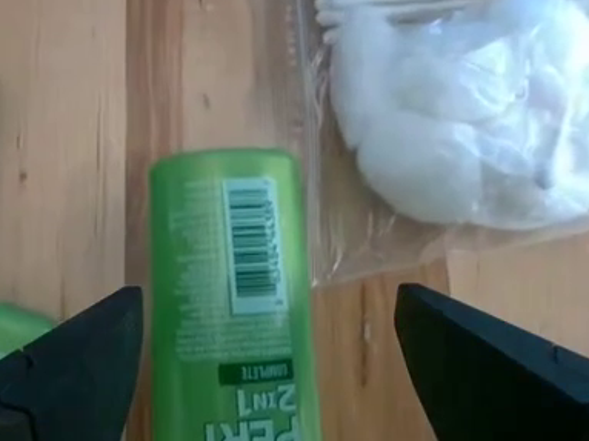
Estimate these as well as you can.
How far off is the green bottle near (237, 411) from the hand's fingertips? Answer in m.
0.024 m.
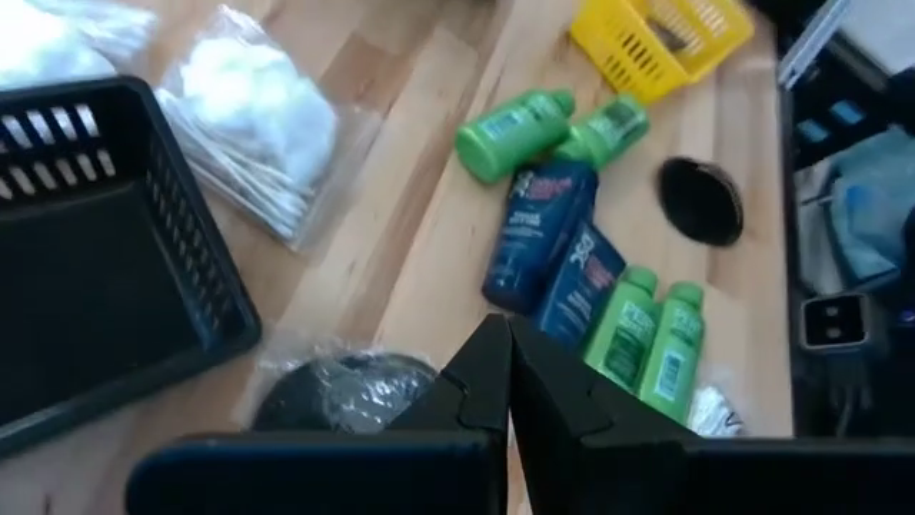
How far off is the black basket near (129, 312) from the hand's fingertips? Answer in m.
0.165 m.
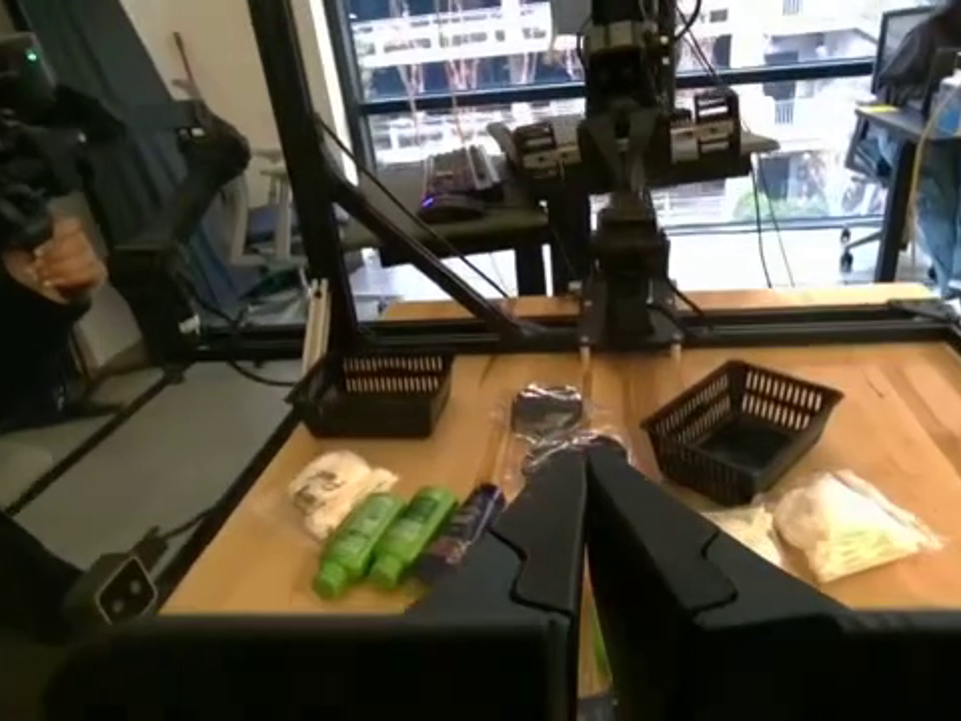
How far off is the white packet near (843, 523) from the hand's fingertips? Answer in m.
0.434 m.
